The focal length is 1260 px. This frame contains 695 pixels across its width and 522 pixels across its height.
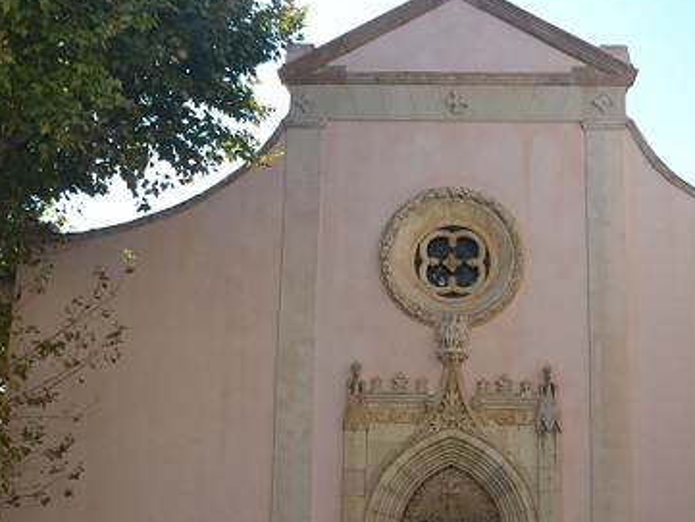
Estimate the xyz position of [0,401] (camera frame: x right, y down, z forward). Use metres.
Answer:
(-4.17, 1.70, 15.34)

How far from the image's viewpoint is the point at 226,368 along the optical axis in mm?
17793

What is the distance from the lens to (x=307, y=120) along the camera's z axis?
18581 mm

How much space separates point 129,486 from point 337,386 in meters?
3.18

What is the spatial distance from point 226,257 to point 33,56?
5.28 meters

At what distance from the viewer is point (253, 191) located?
18.4m

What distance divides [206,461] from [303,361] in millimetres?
1921

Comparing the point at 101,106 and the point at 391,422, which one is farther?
the point at 391,422

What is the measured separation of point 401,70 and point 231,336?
4.67 meters

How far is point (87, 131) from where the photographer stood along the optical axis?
47.2 ft

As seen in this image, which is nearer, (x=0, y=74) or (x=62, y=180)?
(x=0, y=74)

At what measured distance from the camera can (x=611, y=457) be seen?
55.7ft

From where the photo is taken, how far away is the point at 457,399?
680 inches

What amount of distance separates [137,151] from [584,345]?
667 centimetres

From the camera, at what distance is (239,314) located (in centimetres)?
1798

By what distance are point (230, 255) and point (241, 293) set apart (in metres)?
0.61

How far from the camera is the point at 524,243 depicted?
1793 centimetres

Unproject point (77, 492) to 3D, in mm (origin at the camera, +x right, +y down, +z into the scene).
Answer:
(-3710, 3188, 17424)

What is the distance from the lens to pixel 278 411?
1749cm

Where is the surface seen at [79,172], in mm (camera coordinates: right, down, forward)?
(-3361, -1108, 16118)

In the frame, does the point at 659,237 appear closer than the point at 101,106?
No
